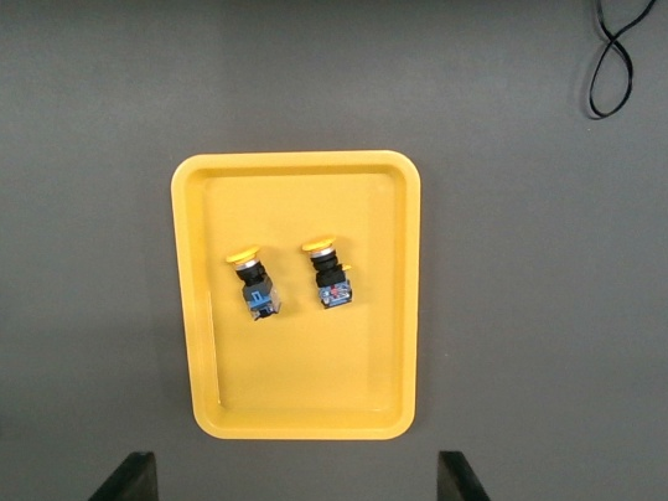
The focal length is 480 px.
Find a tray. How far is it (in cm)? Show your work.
Pixel: (309, 371)
Opposite edges: (295, 153), (295, 438)
Apparent size = 438 - 153 = 285 px
Actual size ~ 33.4 cm
Distance = focal length * actual size / apparent size = 480 * 33.4 / 285 = 56.3 cm
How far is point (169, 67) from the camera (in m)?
0.510
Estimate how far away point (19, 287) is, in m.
0.582
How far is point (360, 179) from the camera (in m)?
0.528
